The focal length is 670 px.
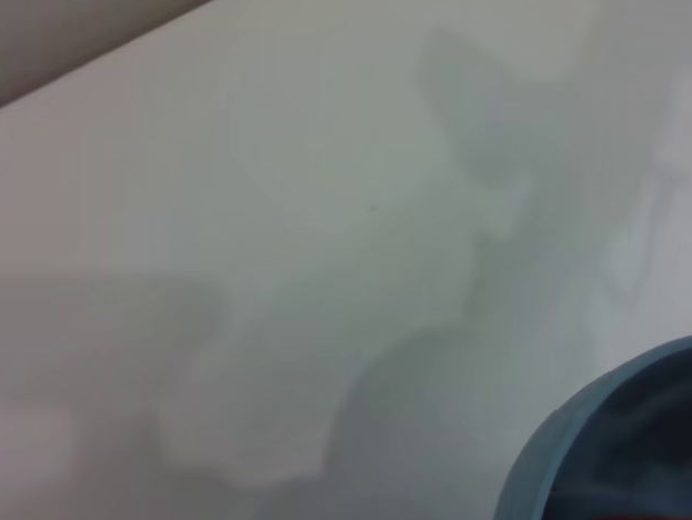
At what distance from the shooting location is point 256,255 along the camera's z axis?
11.66 inches

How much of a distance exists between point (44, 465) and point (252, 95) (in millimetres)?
189

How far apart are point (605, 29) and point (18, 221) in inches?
13.41

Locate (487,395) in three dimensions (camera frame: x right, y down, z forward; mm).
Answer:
(61, 58, 293)

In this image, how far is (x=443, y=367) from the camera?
0.294 meters

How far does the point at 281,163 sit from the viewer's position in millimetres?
319

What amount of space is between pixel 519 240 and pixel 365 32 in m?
0.139

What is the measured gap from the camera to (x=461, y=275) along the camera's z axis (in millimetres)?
316

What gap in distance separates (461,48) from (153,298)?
8.60 inches

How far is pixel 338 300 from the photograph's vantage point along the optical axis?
296 mm

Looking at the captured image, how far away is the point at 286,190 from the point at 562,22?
0.688 ft

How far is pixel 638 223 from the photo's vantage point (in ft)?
1.155

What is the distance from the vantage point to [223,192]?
0.305 m

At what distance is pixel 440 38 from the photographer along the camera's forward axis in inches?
14.82

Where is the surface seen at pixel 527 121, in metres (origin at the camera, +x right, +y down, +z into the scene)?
(0.096, -0.074, 0.365)

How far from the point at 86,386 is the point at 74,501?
0.136 feet

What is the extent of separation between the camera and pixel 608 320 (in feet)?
1.060

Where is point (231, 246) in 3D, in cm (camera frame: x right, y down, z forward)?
(-5.0, -0.6, 29.5)
